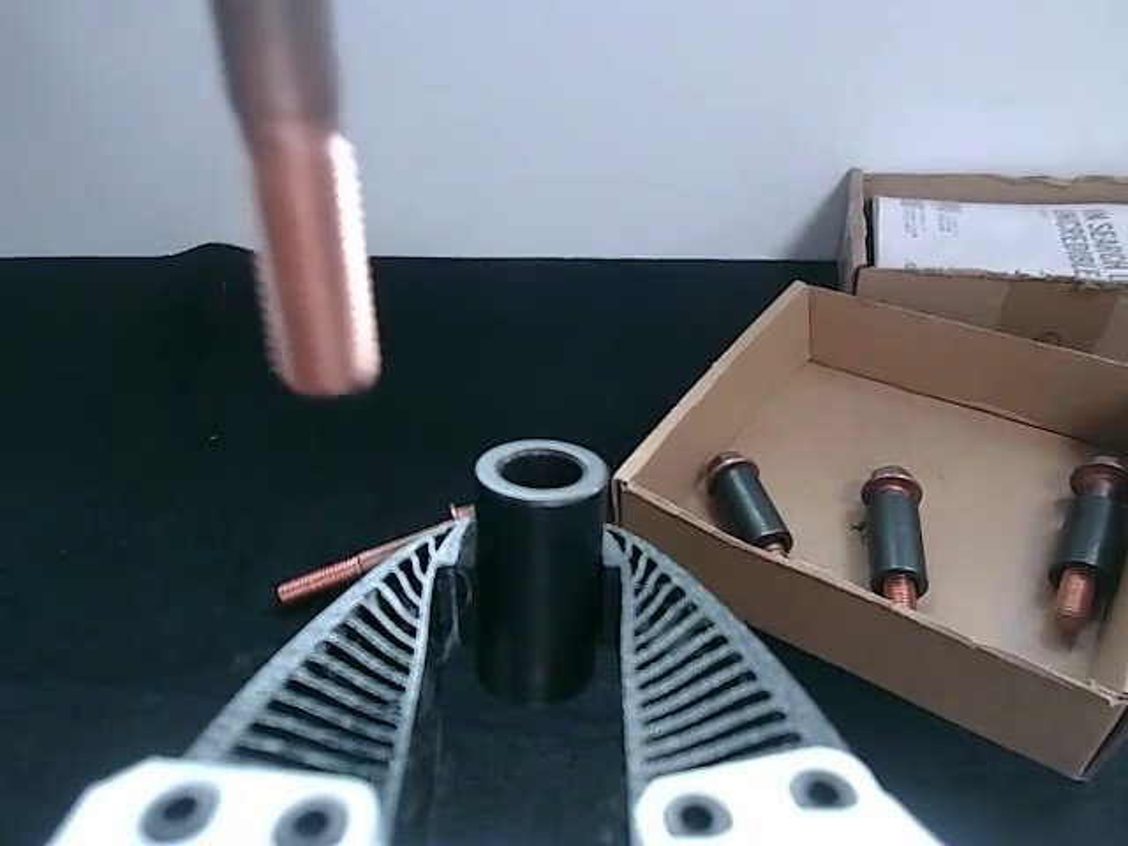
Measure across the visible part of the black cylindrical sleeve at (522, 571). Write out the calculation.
Physical size ≈ 1.9 cm
Edges: (476, 571), (603, 571)
Size in pixels = 603 − 476 = 127 px
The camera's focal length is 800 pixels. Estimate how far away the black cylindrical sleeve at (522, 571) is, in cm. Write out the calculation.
Depth = focal length × physical size ÷ size in pixels = 800 × 1.9 ÷ 127 = 12.0 cm
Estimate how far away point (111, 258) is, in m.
0.546
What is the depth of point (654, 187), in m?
0.448
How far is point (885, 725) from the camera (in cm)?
24.3
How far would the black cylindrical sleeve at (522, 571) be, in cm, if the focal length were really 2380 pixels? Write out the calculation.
Depth = focal length × physical size ÷ size in pixels = 2380 × 1.9 ÷ 127 = 35.6 cm
